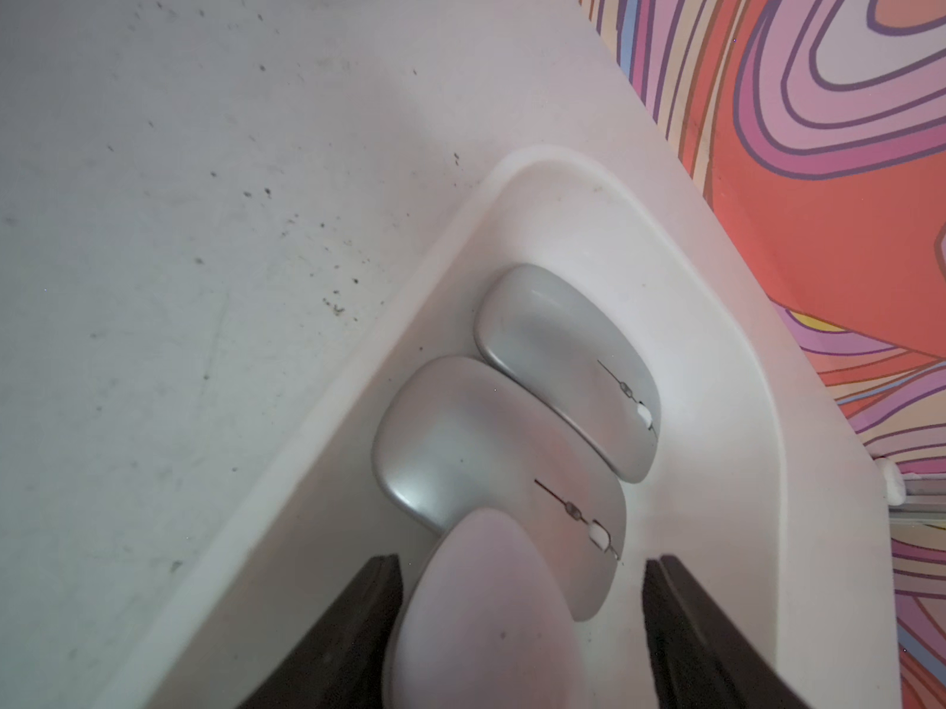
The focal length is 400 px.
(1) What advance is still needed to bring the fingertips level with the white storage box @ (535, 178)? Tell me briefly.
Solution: Around 3.4 in forward.
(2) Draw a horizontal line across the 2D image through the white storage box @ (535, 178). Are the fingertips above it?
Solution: No.
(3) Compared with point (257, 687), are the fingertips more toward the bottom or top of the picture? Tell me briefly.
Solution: The fingertips are nearer the top of the picture than point (257, 687).
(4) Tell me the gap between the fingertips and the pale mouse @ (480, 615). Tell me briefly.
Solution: 0.7 in, roughly.
